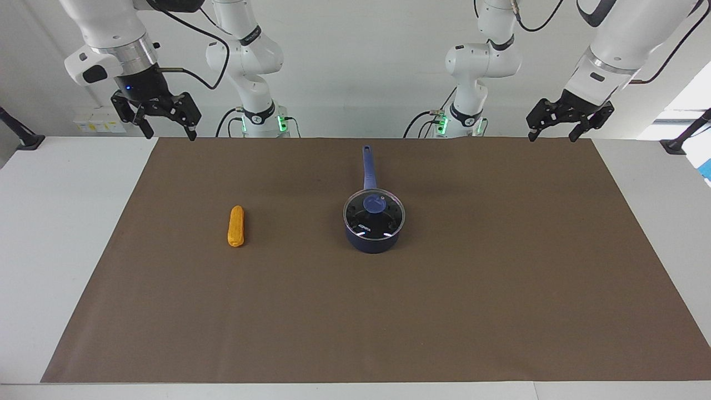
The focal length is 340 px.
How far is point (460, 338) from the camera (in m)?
0.84
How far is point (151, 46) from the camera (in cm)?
55.9
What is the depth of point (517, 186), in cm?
111.2
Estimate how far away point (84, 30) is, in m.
0.50
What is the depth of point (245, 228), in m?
1.00
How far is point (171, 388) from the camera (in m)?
0.77
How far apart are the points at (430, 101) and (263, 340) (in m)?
1.54
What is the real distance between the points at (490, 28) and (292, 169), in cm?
75.8
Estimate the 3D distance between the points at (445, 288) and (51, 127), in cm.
235.7
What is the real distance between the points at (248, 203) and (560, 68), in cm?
169.5
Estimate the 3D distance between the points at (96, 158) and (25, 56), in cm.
99.7
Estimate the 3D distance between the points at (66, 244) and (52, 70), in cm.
124.1
